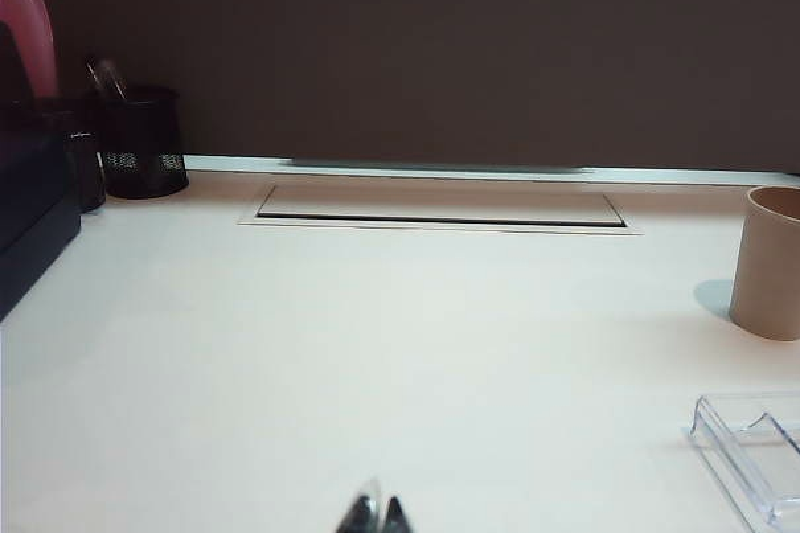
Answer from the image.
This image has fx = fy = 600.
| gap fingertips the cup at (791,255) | 381 mm |
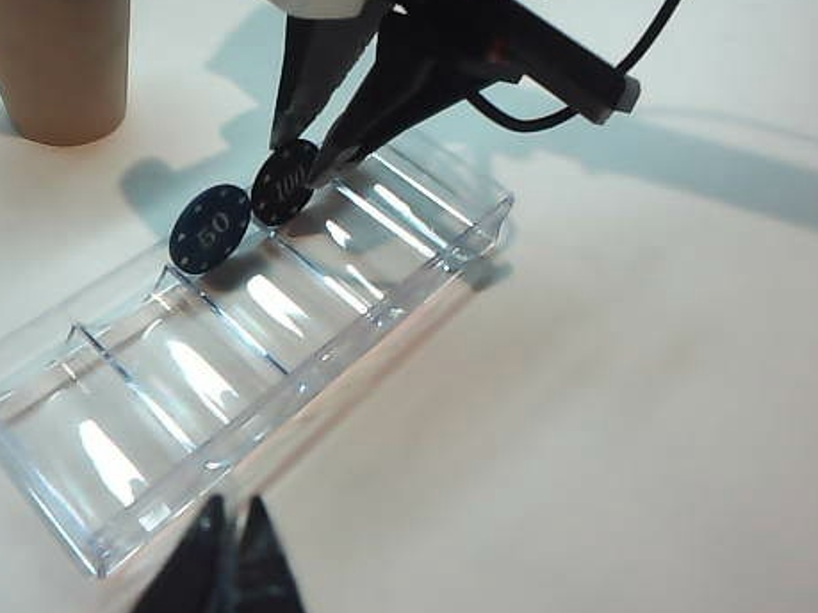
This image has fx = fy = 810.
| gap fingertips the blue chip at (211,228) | 209 mm |
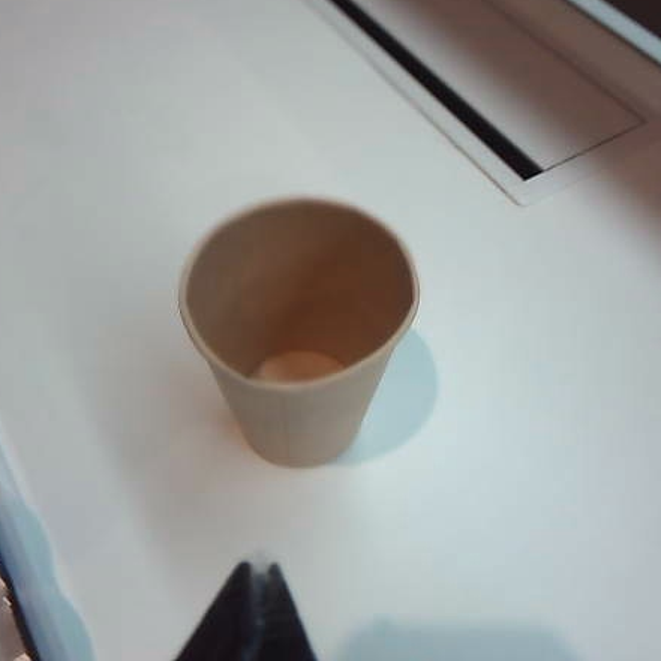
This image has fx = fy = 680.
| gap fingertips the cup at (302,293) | 175 mm |
